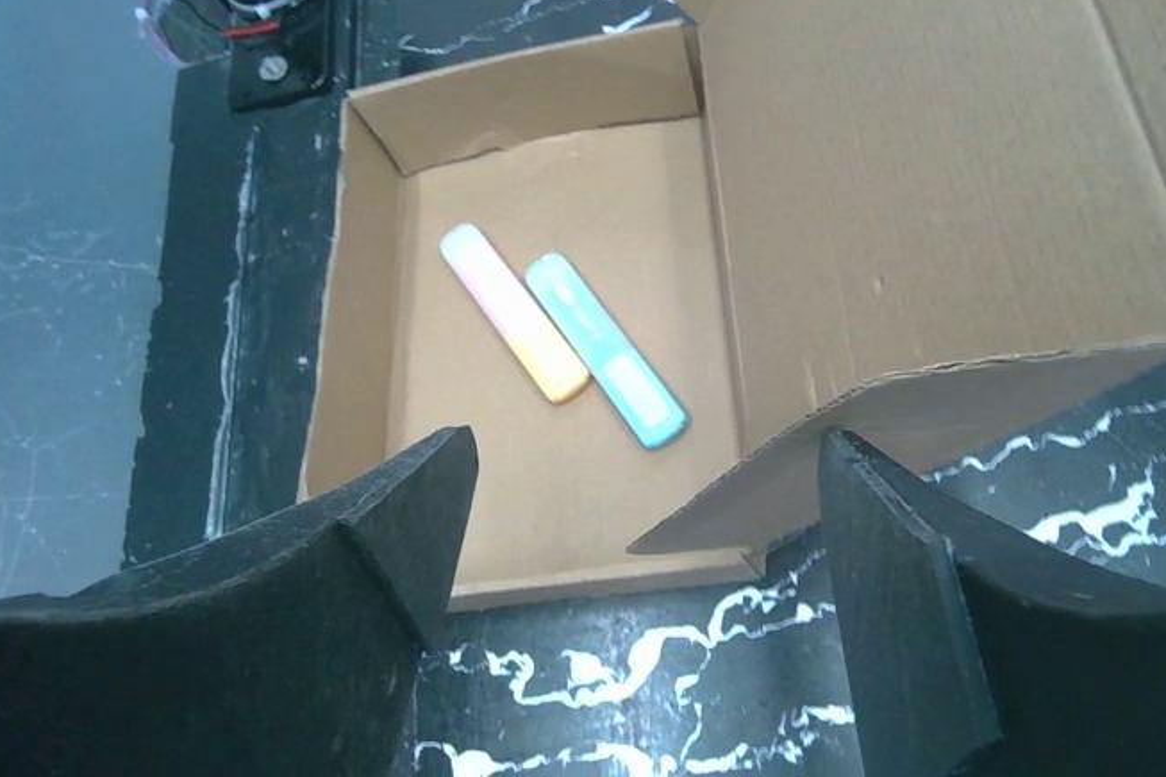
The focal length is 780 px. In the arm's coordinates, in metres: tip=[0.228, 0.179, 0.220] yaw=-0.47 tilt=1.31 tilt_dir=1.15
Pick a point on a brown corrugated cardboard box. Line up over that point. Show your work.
Brown corrugated cardboard box: at (1050, 156)
Where the gripper would land: (736, 594)
Error right in the image ≈ 0.089 m
Error up in the image ≈ 0.060 m
Image right, in the arm's axes = (cos(yaw), sin(yaw)) = (cos(-0.47), sin(-0.47)) = (0.892, -0.453)
Image up, in the arm's axes = (-sin(yaw), cos(yaw)) = (0.453, 0.892)
Move = error right * image right + error up * image up = 0.089 * (0.892, -0.453) + 0.060 * (0.453, 0.892) = (0.107, 0.013) m
Goal = tip + move = (0.228, 0.179) + (0.107, 0.013) = (0.335, 0.192) m
Distance to move = sqrt(0.107^2 + 0.013^2) = 0.108 m
Already lined up (within 0.02 m)? 0.108 >= 0.02, so no
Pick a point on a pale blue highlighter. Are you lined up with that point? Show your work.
Pale blue highlighter: at (640, 397)
Where the gripper would land: (736, 594)
Error right in the image ≈ -0.039 m
Error up in the image ≈ 0.086 m
Image right, in the arm's axes = (cos(yaw), sin(yaw)) = (cos(-0.47), sin(-0.47)) = (0.892, -0.453)
Image up, in the arm's axes = (-sin(yaw), cos(yaw)) = (0.453, 0.892)
Move = error right * image right + error up * image up = -0.039 * (0.892, -0.453) + 0.086 * (0.453, 0.892) = (0.004, 0.094) m
Goal = tip + move = (0.228, 0.179) + (0.004, 0.094) = (0.232, 0.273) m
Distance to move = sqrt(0.004^2 + 0.094^2) = 0.094 m
Lined up (within 0.02 m)? 0.094 >= 0.02, so no
